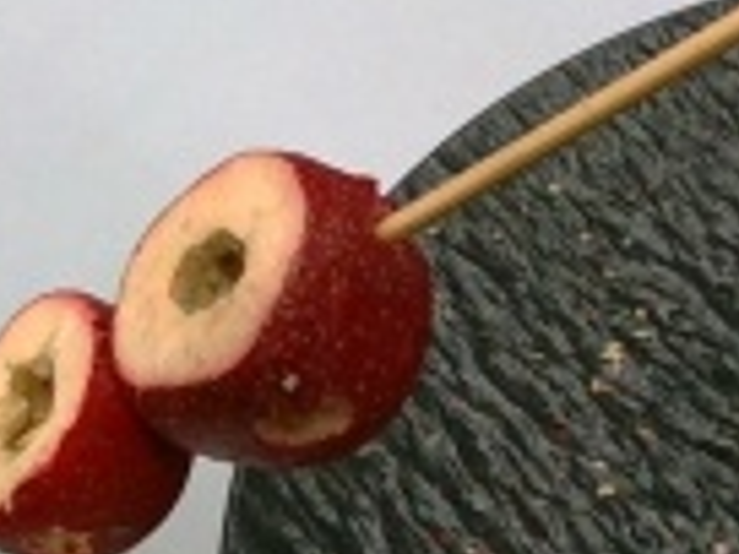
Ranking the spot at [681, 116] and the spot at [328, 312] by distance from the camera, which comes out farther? spot at [681, 116]
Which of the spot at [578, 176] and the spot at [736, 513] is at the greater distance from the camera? spot at [578, 176]
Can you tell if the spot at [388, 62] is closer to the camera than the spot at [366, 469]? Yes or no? No
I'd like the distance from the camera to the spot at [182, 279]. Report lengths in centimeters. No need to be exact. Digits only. 10
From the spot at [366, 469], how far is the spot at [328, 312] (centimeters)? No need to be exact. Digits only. 12
